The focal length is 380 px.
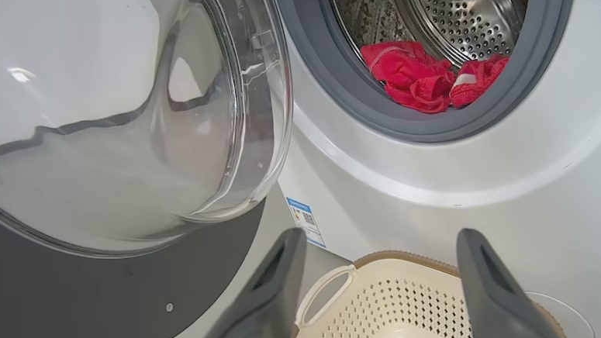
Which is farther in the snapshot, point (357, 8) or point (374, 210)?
point (357, 8)

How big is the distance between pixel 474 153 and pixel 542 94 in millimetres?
102

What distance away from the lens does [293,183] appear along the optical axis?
2.261ft

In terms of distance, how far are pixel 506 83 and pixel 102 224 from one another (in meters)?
0.335

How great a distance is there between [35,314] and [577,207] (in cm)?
41.9

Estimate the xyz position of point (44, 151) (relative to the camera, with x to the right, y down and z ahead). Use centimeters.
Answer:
(-13.5, -0.9, 22.3)

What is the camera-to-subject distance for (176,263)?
32.5 cm

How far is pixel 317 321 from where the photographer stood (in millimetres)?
483

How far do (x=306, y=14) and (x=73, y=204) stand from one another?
0.357 metres

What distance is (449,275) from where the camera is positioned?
467 mm

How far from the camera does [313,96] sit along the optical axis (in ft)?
1.763

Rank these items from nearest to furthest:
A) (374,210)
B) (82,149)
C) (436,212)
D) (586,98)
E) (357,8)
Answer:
1. (82,149)
2. (586,98)
3. (436,212)
4. (374,210)
5. (357,8)

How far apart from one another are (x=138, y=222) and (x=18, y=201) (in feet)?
0.223

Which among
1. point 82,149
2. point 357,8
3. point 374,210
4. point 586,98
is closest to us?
point 82,149

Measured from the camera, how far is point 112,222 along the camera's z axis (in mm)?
263

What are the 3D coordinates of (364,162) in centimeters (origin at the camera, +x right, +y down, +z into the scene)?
(9.0, -1.0, 53.1)

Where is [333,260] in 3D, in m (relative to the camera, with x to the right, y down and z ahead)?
(0.064, 0.181, 0.743)

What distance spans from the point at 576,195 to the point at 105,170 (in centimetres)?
37.1

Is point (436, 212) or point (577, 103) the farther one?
point (436, 212)

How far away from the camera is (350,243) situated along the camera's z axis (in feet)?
2.167

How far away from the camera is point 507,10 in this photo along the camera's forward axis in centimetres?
61.1

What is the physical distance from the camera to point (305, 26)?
0.486 meters
